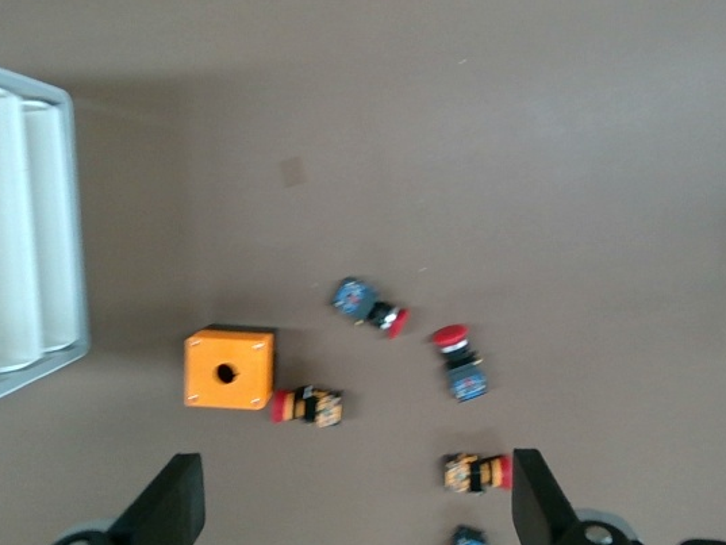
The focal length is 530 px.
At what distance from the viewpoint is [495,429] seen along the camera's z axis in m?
0.593

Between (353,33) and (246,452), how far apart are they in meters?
0.476

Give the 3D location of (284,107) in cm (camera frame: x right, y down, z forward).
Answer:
(-8.2, -17.4, 55.5)

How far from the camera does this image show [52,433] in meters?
0.617

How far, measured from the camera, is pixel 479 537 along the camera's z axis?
0.599 m

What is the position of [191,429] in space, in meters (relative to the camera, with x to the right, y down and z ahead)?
(-0.194, 0.178, 0.609)

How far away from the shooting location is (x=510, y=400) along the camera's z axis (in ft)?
1.930

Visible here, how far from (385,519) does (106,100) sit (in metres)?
0.559

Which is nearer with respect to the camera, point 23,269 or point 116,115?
point 23,269

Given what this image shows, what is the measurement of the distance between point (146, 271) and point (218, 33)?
265 millimetres

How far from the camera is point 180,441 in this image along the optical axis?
612mm

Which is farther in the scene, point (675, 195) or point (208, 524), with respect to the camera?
point (208, 524)

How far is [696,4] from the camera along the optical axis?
0.520 meters

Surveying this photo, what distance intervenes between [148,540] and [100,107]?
21.69 inches

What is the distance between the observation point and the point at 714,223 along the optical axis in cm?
55.0

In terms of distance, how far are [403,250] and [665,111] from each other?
1.044 feet

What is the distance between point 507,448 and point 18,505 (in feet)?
1.869

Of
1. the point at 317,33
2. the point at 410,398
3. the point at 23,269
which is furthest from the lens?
the point at 410,398

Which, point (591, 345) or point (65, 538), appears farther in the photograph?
point (591, 345)

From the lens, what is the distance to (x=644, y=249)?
1.830 feet

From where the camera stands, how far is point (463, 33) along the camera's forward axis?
53.6cm

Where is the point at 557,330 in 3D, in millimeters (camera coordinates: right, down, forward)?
(218, 65, 575)

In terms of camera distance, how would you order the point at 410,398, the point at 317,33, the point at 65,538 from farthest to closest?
1. the point at 410,398
2. the point at 317,33
3. the point at 65,538
